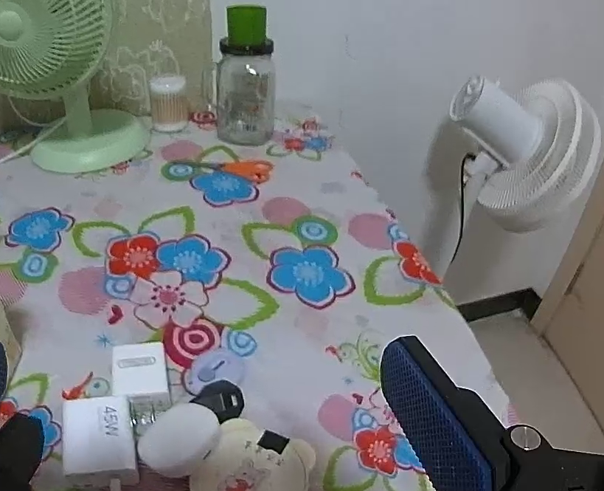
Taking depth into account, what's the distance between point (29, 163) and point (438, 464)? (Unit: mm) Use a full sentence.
distance from point (29, 163) to point (438, 464) is roughly 619 mm
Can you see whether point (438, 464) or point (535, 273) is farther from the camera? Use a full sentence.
Comparing point (438, 464) with point (535, 273), the object at greater depth is point (535, 273).
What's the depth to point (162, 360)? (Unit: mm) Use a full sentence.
The depth at point (162, 360) is 300 mm.
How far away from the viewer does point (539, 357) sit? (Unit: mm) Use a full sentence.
From where the picture was taken, point (539, 357) is about 1298 mm away.
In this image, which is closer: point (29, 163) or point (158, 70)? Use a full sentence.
Measured from the camera, the closer of point (29, 163) and point (158, 70) is point (29, 163).
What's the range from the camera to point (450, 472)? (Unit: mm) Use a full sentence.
Point (450, 472) sits 80 mm from the camera.
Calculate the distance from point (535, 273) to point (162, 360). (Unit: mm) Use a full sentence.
distance from point (535, 273) to point (162, 360) is roughly 1327 mm
